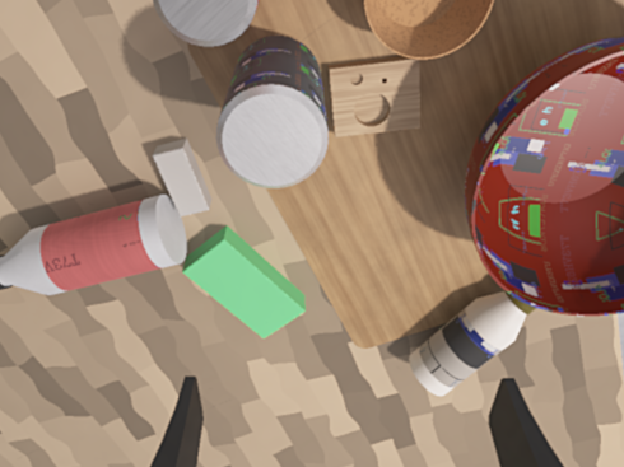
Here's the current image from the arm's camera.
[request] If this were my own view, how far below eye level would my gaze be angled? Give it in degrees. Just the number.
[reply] 57
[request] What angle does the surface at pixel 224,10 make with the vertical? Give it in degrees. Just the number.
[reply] 90
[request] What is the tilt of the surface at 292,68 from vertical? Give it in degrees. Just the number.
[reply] 0
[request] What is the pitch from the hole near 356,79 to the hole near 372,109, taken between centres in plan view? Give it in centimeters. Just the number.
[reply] 2.8
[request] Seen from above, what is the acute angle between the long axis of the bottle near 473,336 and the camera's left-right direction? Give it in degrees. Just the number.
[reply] 52
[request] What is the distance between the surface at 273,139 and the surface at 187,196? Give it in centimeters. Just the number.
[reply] 16.1
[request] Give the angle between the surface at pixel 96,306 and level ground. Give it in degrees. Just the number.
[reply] 0
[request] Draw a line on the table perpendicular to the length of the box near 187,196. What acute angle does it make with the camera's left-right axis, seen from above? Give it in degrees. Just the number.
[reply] 13
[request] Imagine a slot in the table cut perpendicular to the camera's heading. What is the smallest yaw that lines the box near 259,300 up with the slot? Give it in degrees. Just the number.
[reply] 50
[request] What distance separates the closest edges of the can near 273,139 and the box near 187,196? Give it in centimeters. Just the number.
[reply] 5.8
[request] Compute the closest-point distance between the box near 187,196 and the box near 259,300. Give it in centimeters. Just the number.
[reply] 2.9
